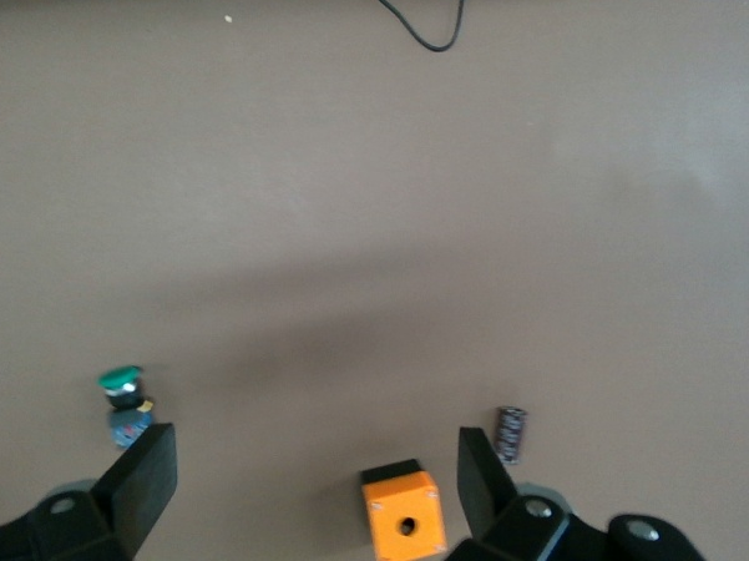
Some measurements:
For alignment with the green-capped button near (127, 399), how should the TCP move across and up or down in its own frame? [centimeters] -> 21.6 cm to the left, 11.5 cm down
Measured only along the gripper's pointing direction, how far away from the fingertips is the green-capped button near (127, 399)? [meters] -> 0.315 m
